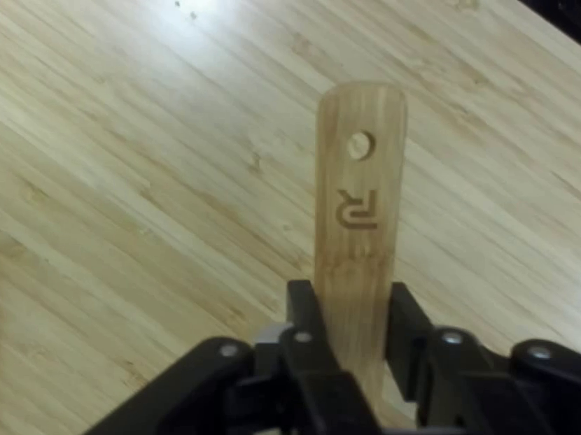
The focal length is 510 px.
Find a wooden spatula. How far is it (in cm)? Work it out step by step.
Pixel: (360, 147)
Edge pixels: (315, 240), (394, 246)
Span in pixels = √((394 - 315)² + (246 - 240)²) = 79 px
Real span ≈ 2.3 cm
Depth = focal length × real span / span in pixels = 510 × 2.3 / 79 = 14.8 cm
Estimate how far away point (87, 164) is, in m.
0.214
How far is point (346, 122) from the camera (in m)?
0.142
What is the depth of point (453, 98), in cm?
20.3
